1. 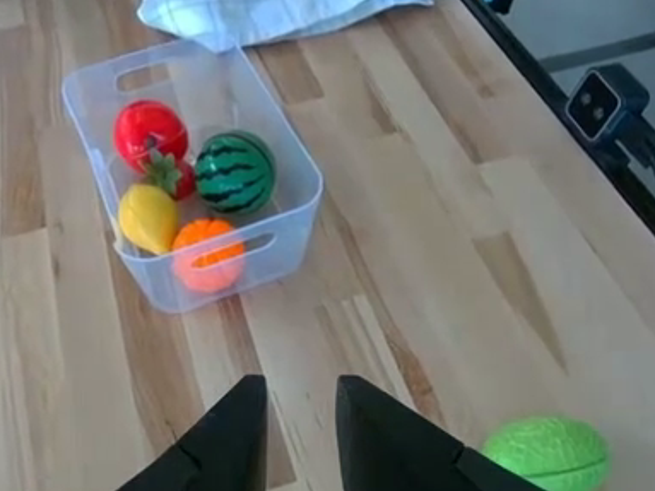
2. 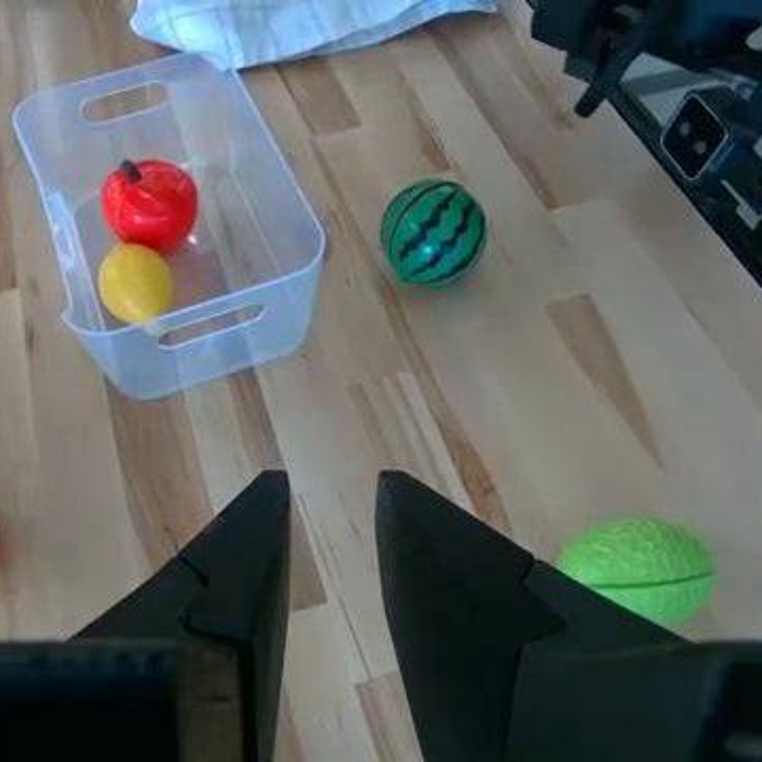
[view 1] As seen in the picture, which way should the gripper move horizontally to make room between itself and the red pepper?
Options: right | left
right
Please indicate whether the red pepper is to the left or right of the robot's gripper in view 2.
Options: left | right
left
